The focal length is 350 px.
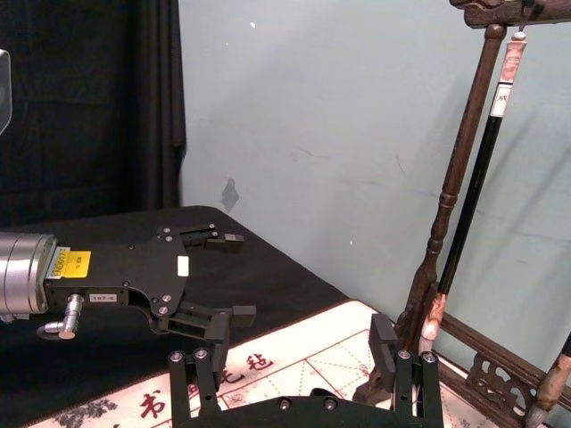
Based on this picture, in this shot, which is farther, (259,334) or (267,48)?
(267,48)

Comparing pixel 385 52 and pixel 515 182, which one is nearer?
pixel 515 182

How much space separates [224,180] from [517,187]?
0.566m

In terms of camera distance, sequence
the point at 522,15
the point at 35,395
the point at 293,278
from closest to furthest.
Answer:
the point at 522,15, the point at 35,395, the point at 293,278

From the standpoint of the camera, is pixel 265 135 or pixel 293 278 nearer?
pixel 293 278

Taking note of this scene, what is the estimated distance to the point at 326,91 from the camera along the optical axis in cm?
50.8

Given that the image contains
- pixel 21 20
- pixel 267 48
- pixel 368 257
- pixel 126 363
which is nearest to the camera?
pixel 126 363

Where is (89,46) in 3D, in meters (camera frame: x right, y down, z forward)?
(-0.437, -0.378, 0.784)

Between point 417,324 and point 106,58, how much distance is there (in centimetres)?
86.6

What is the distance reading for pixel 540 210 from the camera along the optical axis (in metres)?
0.320

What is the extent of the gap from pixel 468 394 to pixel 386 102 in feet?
1.059

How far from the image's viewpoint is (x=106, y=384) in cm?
32.2

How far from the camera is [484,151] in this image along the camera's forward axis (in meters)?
0.236

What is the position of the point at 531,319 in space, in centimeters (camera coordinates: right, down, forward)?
(24.0, 10.2, 33.7)

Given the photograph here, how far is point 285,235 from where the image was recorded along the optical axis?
62.1 centimetres

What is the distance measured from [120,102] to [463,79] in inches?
30.91

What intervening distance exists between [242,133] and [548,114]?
50.2 cm

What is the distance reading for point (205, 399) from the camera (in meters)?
0.119

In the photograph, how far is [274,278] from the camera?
1.748 ft

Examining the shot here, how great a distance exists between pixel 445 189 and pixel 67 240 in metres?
0.576

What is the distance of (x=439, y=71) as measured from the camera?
37.9 cm

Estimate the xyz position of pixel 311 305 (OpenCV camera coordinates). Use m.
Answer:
(0.038, 0.124, 0.476)

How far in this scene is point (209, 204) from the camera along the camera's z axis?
838mm
